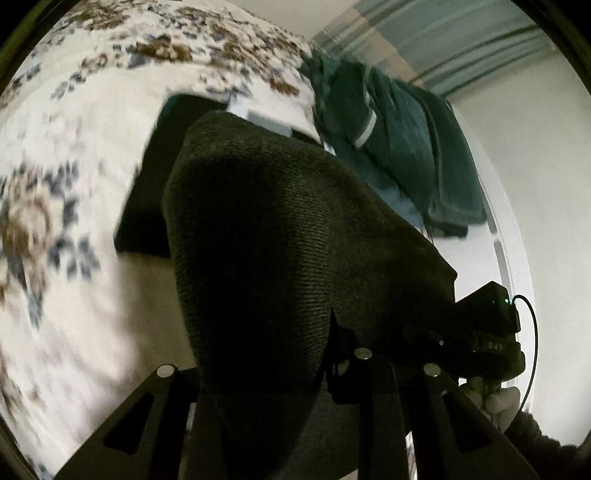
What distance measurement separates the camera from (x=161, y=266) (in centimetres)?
23.1

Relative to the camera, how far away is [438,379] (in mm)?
61

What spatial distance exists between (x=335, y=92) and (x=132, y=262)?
601 mm

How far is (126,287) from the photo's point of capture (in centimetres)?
19.5

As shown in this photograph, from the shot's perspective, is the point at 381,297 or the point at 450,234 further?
the point at 450,234

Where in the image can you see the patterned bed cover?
[70,183]

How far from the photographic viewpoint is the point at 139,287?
20.6 cm

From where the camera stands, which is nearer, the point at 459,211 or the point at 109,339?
the point at 109,339

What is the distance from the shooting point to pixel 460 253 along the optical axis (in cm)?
84.7

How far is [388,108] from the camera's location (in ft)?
1.69

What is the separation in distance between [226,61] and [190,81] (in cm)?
14.6

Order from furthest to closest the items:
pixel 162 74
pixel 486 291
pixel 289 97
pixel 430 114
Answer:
1. pixel 430 114
2. pixel 289 97
3. pixel 162 74
4. pixel 486 291

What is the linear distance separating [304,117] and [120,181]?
1.461ft

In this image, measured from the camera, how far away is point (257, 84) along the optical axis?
1.448 feet

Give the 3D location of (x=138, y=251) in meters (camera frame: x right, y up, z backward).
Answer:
(-0.180, -0.012, -0.216)

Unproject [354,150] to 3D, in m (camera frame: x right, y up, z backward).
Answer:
(0.148, 0.226, -0.529)

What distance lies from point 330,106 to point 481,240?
0.88m

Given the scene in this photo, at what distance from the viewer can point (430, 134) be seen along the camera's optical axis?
2.147ft

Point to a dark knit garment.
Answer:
[279,235]
